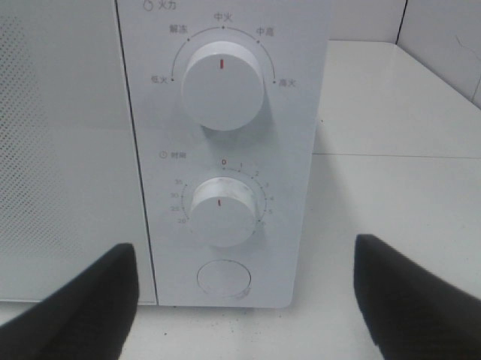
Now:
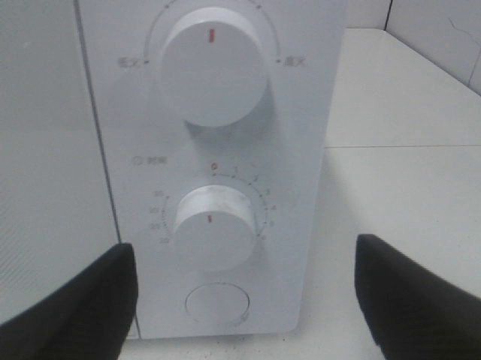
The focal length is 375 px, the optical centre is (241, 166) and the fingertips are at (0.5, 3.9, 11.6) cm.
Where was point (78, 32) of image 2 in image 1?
[122, 56]
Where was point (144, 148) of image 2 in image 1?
[169, 145]
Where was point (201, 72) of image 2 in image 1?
[214, 90]
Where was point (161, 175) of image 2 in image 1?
[182, 167]
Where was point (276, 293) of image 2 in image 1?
[273, 272]
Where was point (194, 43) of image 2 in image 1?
[208, 69]
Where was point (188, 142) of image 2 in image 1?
[203, 142]
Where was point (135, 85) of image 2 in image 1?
[163, 96]
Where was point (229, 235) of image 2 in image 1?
[234, 217]
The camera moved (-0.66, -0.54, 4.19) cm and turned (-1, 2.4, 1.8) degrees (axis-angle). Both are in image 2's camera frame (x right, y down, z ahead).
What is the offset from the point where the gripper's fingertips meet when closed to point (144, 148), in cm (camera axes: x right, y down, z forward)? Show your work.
Match in image 1: (169, 145)
Lens distortion: small
Without the rotation = (169, 145) rotated by (1, -2.4, -1.8) degrees = (152, 141)
Disparity in x = 152 - 144 = 8 px, too small to triangulate
Depth: about 15.3 cm
Right of the camera = (x - centre x) * depth / focal length = (144 - 241) * 15.3 / 375 = -4.0 cm
Down from the camera = (y - centre y) * depth / focal length = (148 - 166) * 15.3 / 375 = -0.7 cm
From the fingertips = (right, down, depth) - fingertips = (-4.0, -0.7, 15.3) - (0.5, 3.9, 11.6) = (-4.5, -4.6, 3.7) cm
Between the fingers? no
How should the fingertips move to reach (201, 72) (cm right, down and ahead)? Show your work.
Match in image 1: (214, 90)
Lens distortion: small
Without the rotation = (214, 90) rotated by (1, -2.4, -1.8) degrees = (196, 84)
Disparity in y = 84 - 72 = 12 px
Pixels from centre = 84 - 166 = -82 px
Depth = (focal length * move down - pixels from centre * move ahead) / disparity = (375 * (-0.54) - (-82) * 4.19) / 12 = (-202.5 - (-343.58)) / 12 = 141.08 / 12 = 11.8 cm
Right of the camera = (x - centre x) * depth / focal length = (201 - 241) * 11.8 / 375 = -1.3 cm
Down from the camera = (y - centre y) * depth / focal length = (72 - 166) * 11.8 / 375 = -3.0 cm
From the fingertips = (right, down, depth) - fingertips = (-1.3, -3.0, 11.8) - (0.5, 3.9, 11.6) = (-1.8, -6.9, 0.2) cm
Between the fingers? no
